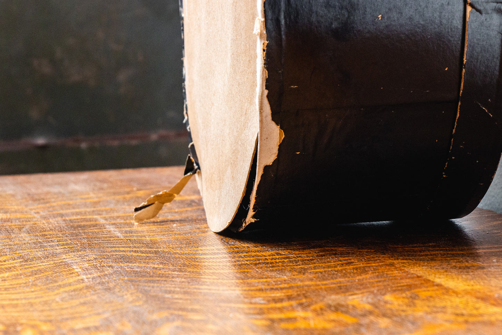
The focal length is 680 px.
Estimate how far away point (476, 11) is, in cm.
24.1
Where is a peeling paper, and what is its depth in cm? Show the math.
Position in the image: (164, 196)
Opposite edges: (134, 223), (197, 165)
Apparent size = √((197 − 134)² + (223 − 165)²) = 86 px
True size ≈ 3.8 cm
Depth = focal length × true size ÷ apparent size = 680 × 3.8 ÷ 86 = 30.0 cm
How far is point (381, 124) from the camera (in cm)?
24.3
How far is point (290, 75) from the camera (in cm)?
23.3
